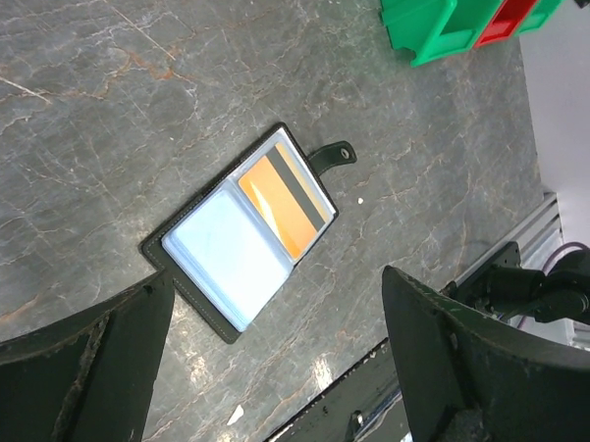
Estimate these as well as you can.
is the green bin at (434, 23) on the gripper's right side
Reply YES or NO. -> YES.
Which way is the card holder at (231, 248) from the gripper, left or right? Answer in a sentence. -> Measured against the claw, the card holder at (231, 248) lies left.
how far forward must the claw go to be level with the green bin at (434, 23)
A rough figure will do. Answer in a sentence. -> The forward offset of the green bin at (434, 23) from the gripper's fingertips along the gripper's axis is 0.31 m.
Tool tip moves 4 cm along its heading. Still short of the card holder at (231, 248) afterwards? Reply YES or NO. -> YES.
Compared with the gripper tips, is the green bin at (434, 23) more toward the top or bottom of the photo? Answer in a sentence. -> The green bin at (434, 23) is closer to the top edge than the gripper tips.
